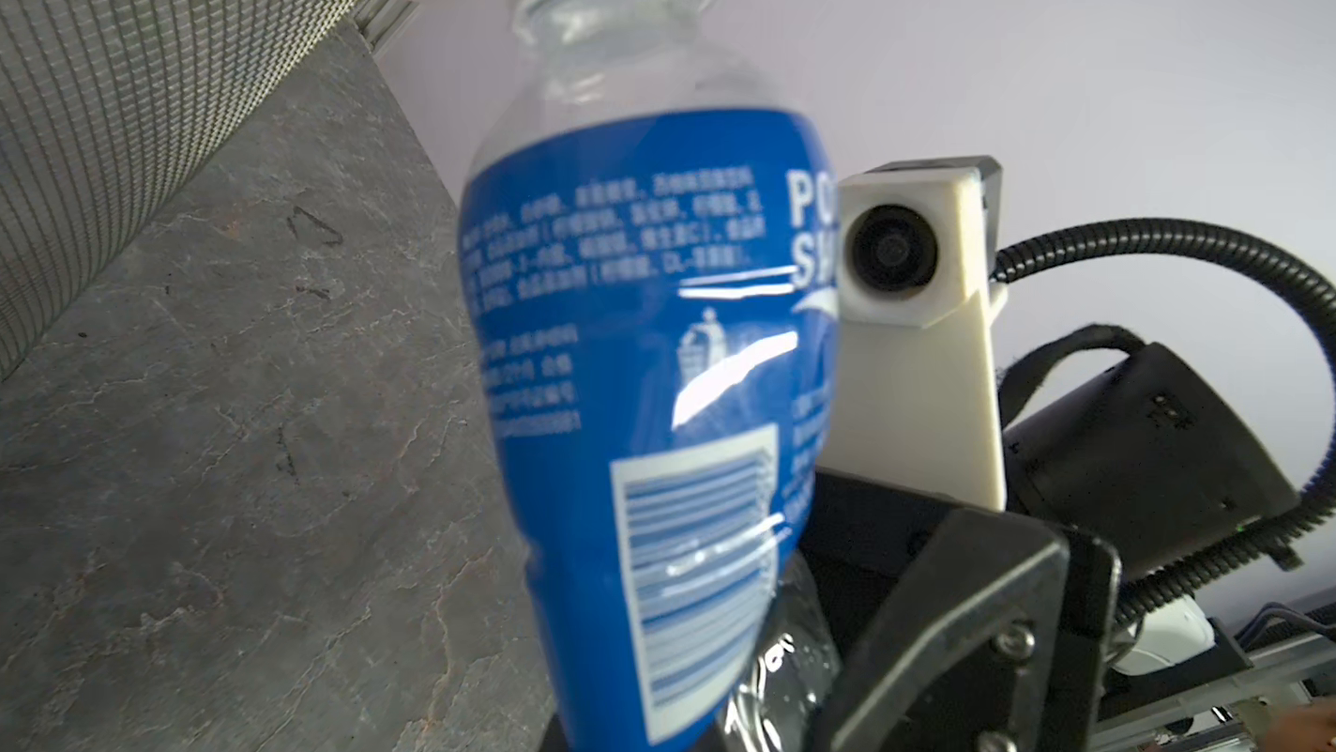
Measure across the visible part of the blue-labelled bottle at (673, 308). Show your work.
True span ≈ 4.1 cm
Edges: (469, 308), (835, 308)
Apparent span = 835 - 469 = 366 px
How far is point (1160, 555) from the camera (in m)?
0.18
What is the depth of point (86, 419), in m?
0.29
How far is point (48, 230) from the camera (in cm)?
17.1
